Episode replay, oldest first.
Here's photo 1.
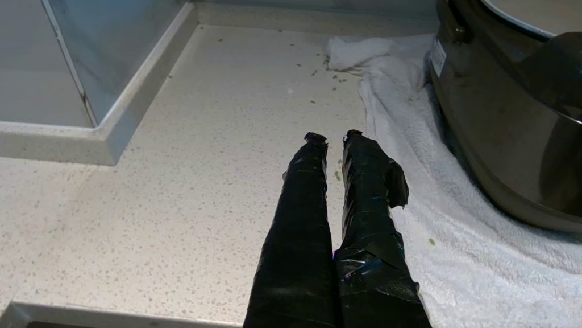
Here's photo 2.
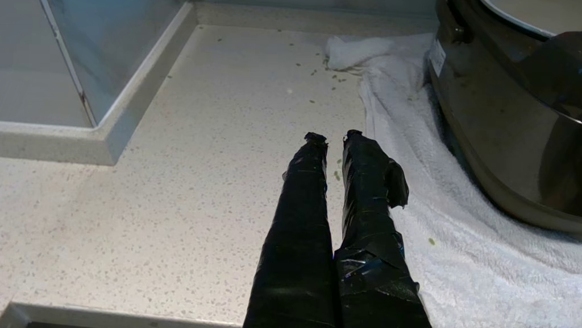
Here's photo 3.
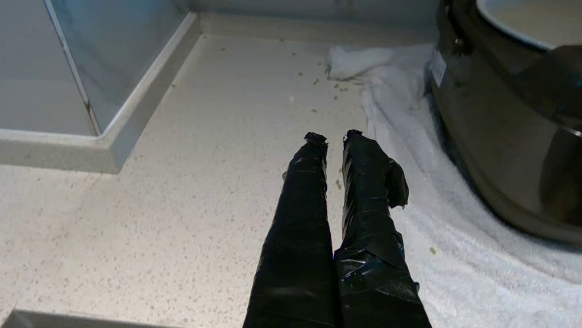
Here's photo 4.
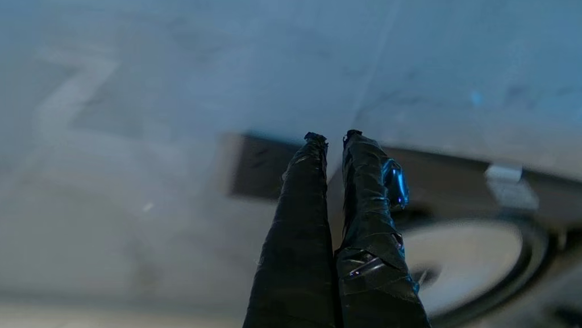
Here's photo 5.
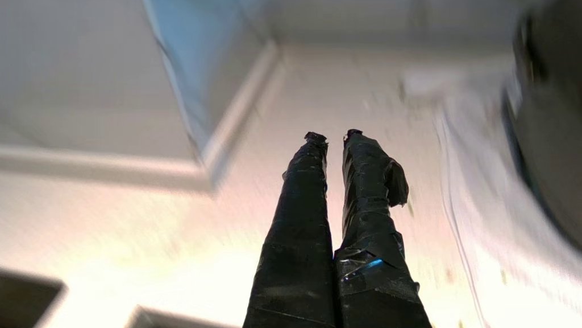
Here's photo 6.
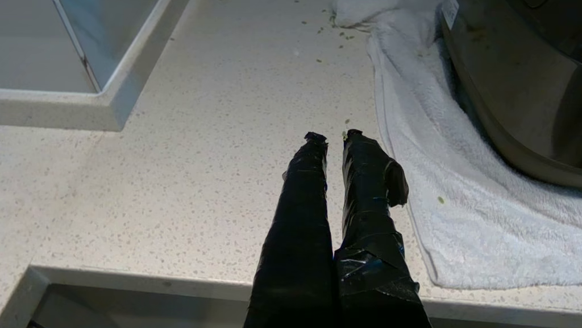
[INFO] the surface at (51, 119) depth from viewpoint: 17.0 inches.
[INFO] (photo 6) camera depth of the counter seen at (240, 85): 20.0 inches.
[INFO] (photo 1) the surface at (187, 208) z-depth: 15.8 inches.
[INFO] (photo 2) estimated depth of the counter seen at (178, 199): 16.1 inches.
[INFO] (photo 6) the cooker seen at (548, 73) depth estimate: 12.0 inches.
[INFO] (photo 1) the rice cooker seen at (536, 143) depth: 12.6 inches.
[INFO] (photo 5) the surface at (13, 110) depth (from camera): 20.1 inches.
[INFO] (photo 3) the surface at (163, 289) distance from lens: 13.3 inches.
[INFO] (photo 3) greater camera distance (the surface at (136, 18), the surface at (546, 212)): The surface at (136, 18).
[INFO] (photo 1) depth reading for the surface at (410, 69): 24.0 inches.
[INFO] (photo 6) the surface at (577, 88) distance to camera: 11.5 inches.
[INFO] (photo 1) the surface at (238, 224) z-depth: 15.3 inches.
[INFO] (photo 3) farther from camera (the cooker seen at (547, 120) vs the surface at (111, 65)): The surface at (111, 65).
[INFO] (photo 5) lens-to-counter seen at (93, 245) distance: 18.6 inches.
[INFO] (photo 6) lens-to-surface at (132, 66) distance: 18.3 inches.
